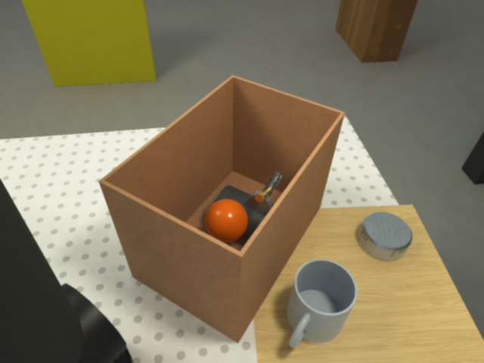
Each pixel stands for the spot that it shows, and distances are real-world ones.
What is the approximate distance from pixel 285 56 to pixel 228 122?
2.089m

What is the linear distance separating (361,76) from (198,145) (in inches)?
82.51

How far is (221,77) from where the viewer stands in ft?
7.735

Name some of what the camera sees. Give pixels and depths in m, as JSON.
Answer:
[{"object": "ball", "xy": [226, 220], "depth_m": 0.545}, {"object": "mug", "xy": [323, 296], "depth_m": 0.577}]

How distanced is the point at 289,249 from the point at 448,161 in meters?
1.580

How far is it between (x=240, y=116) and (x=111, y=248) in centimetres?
32.2

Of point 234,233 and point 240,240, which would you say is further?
point 240,240

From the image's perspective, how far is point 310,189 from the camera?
0.551 metres

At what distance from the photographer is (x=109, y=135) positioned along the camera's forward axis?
2.793ft

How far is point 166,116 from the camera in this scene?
2.044 metres

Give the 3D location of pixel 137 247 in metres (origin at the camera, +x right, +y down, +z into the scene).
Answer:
(-0.143, 0.091, 0.506)

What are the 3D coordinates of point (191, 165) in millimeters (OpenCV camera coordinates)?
(-84, -26, 614)

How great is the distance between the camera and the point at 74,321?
34.4 centimetres

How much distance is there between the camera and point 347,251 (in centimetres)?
64.2

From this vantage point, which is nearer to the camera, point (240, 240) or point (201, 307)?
point (201, 307)

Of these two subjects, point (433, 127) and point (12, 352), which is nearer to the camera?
point (12, 352)

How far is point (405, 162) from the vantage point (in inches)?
71.64

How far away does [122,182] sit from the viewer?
473mm
